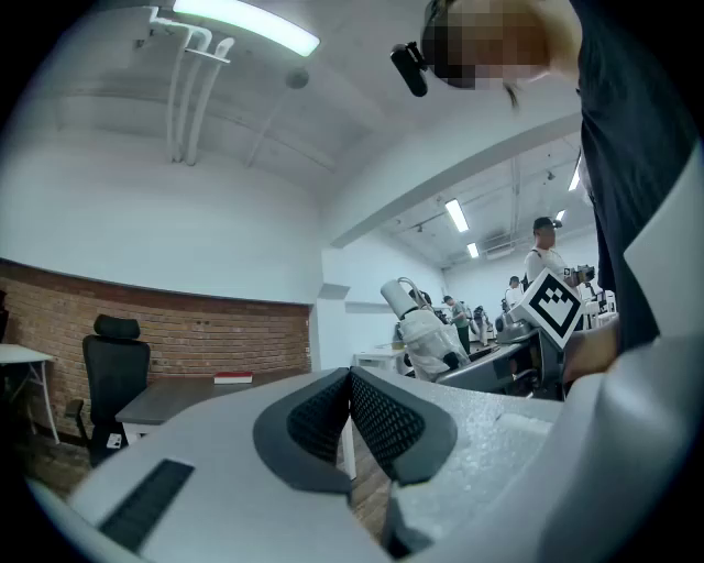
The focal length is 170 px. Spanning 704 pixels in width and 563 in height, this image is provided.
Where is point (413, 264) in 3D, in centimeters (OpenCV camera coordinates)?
(159.8, -46.6, 413.0)

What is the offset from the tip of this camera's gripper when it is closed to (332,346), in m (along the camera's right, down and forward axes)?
(-0.216, 0.680, 1.699)

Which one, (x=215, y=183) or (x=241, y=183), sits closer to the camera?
(x=215, y=183)

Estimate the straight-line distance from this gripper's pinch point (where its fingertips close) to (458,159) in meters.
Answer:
1.623

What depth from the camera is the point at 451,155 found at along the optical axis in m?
1.055

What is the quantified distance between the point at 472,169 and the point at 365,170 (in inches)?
45.02

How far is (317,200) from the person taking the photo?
93.82 inches

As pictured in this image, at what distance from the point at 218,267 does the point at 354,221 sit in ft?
4.745

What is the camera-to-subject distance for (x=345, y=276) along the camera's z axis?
203.7 centimetres

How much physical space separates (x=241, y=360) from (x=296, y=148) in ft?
7.933

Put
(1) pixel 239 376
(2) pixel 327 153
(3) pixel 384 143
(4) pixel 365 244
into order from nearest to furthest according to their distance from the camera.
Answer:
(1) pixel 239 376 < (3) pixel 384 143 < (2) pixel 327 153 < (4) pixel 365 244

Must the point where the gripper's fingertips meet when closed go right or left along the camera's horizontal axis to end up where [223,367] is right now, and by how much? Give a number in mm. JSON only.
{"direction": "left", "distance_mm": 1142}

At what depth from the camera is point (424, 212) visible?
3064mm

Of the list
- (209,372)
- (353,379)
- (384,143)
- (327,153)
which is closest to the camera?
(353,379)

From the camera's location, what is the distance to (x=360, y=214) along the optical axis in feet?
5.683

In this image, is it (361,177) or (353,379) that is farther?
(361,177)

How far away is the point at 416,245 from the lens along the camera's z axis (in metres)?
4.338

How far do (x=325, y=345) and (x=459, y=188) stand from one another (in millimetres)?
3354

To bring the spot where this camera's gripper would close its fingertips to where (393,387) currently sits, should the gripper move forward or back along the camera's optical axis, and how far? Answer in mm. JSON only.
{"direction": "back", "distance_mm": 31}

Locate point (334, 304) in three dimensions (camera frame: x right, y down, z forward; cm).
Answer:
(-19.8, 26.5, 201.0)

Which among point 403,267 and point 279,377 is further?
point 403,267

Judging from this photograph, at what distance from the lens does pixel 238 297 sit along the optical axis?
4.381 feet

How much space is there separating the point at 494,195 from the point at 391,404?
4.240 meters

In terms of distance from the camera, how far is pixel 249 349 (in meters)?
1.383

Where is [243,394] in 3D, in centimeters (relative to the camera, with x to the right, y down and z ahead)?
(-5.5, 5.7, 6.6)

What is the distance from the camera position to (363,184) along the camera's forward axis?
173.9cm

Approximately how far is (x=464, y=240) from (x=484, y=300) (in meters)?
2.155
